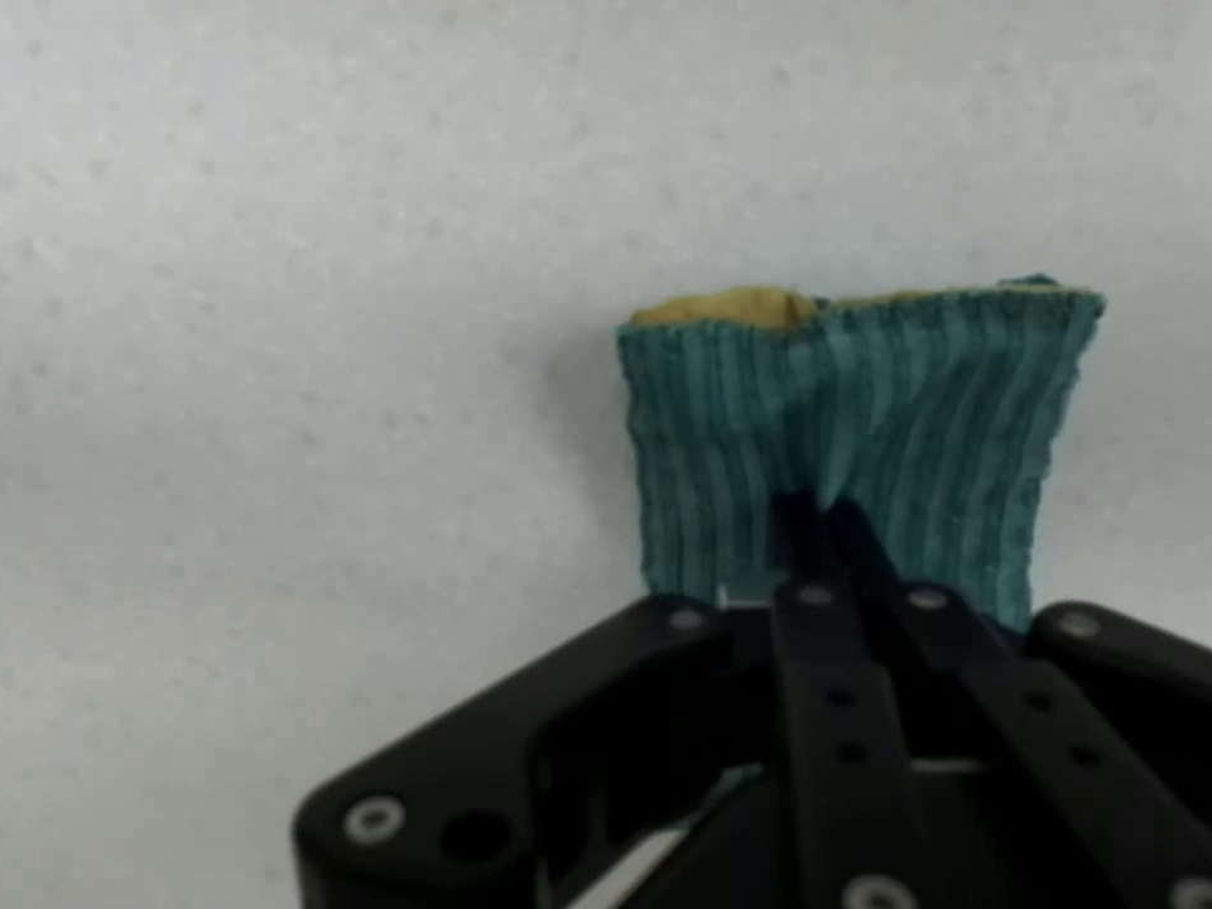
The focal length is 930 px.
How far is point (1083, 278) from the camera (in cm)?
17.4
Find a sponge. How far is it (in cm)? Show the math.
Location: (938, 405)
Endpoints: (626, 418), (1049, 454)
Span in pixels = √((1049 - 626)² + (454 - 418)²) = 425 px
Actual span ≈ 7.3 cm
Distance = focal length · actual span / span in pixels = 930 · 7.3 / 425 = 16.0 cm
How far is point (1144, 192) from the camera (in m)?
0.169
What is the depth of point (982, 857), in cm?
8.4
